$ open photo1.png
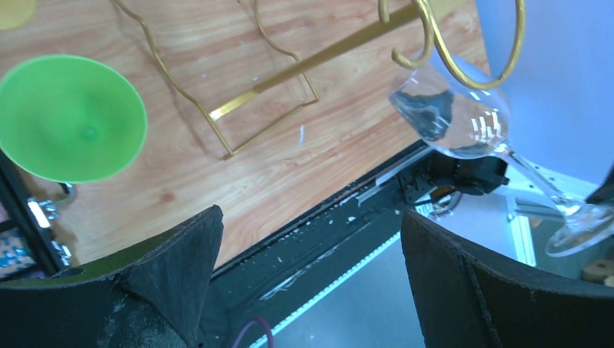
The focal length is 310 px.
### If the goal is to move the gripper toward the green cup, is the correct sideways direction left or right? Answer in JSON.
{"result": "left"}

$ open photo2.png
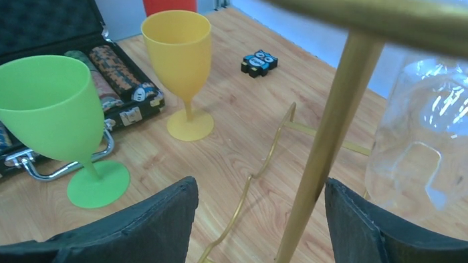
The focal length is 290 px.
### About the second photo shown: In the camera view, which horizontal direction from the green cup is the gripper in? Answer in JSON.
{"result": "right"}

